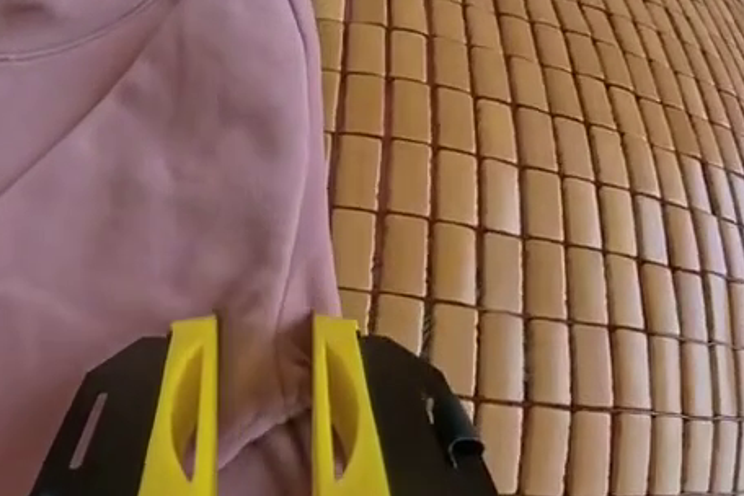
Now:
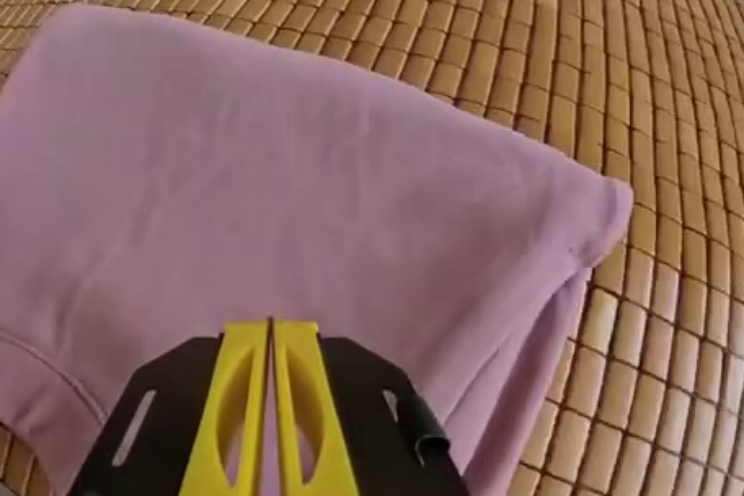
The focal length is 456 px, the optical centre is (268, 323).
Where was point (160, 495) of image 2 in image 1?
on the gripper
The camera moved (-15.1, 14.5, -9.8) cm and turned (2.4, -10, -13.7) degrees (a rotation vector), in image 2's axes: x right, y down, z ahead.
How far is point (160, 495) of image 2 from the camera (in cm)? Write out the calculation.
In image 1: it moves with the camera, so can't triangulate
Depth ≈ 7.2 cm
